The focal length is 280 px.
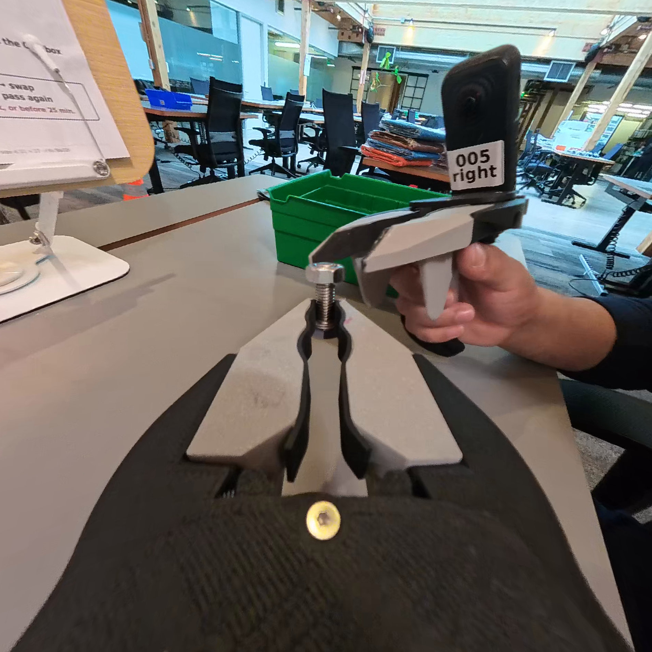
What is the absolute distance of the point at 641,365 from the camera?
26.3 centimetres

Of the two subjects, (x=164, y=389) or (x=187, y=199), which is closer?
(x=164, y=389)

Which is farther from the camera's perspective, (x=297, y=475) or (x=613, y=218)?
(x=613, y=218)

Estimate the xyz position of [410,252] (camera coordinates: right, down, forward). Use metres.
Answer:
(0.038, -0.034, 0.127)

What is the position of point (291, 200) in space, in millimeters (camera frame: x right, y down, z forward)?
(-44, -160, 351)

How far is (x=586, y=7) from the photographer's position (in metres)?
4.368

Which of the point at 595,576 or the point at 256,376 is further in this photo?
the point at 595,576

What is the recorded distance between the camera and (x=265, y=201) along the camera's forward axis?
0.661m

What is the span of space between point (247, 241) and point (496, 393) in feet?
1.373

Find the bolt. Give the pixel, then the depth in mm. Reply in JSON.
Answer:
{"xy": [325, 282], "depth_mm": 126}

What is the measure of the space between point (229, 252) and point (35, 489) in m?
0.343

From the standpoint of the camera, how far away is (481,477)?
0.060 meters

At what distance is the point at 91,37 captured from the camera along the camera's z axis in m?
0.252

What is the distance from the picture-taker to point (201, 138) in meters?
2.942

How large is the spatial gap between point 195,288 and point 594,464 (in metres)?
1.523

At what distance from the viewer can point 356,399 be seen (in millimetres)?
78

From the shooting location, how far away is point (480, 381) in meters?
0.278

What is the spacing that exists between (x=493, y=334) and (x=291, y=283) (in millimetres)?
249
